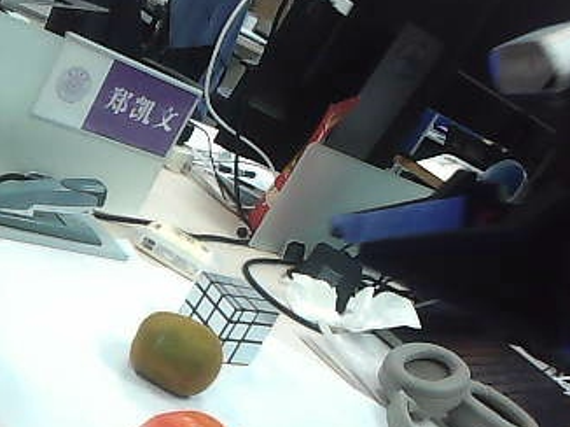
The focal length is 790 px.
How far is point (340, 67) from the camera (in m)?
1.149
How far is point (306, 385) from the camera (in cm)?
75.3
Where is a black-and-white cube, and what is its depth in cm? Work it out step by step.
Pixel: (224, 303)
Opposite edges: (194, 284), (260, 344)
Apparent size = sqrt((260 - 194)**2 + (344 - 284)**2) = 89 px
Real size ~ 8.0 cm
Distance from the camera = focal length * real size / apparent size = 790 * 8.0 / 89 = 71.0 cm
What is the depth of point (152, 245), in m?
0.846
